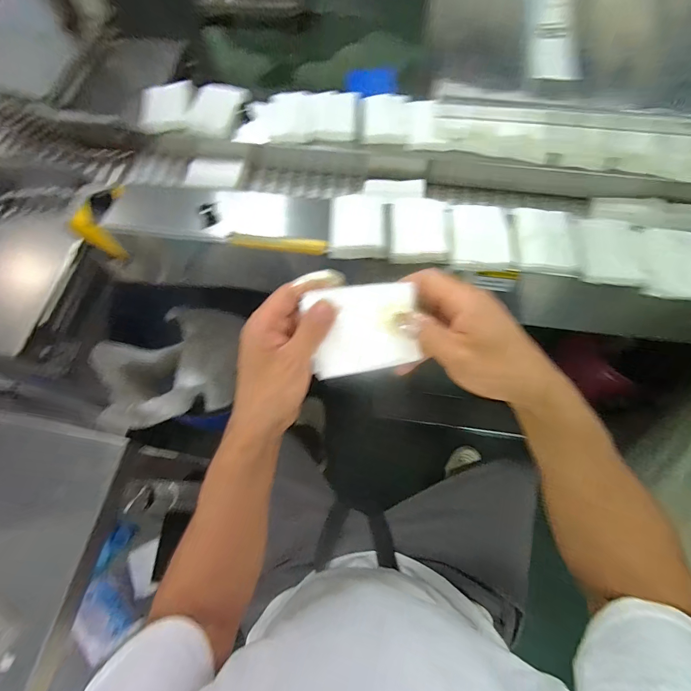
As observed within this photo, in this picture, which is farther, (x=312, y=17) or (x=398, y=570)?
(x=312, y=17)

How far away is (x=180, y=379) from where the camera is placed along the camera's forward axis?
68.7 cm

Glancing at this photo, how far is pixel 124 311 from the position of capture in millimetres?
844

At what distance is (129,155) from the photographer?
0.684 meters

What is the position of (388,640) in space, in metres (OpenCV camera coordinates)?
(0.035, 0.240, 0.286)

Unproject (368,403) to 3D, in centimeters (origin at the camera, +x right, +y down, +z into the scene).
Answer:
(8.5, 21.4, 130.1)

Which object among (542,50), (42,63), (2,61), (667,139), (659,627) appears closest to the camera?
(659,627)

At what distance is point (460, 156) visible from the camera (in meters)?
0.608

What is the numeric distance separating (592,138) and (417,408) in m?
0.906

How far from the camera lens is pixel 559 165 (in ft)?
1.863

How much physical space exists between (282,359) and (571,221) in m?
0.456

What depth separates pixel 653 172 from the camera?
0.540 metres

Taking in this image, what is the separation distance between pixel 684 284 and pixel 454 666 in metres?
0.500

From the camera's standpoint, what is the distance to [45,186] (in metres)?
0.665

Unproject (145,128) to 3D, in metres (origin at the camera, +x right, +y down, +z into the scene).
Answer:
(-0.351, -0.380, 0.617)

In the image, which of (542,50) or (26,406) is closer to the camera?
(542,50)

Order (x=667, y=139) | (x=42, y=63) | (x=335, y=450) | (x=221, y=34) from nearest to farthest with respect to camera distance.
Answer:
1. (x=667, y=139)
2. (x=42, y=63)
3. (x=335, y=450)
4. (x=221, y=34)

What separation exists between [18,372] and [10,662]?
2.131 ft

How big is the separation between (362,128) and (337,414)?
95.3 centimetres

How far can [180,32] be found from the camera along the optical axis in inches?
45.92

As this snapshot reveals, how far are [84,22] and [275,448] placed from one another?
1.026 metres

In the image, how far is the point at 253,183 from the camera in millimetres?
640
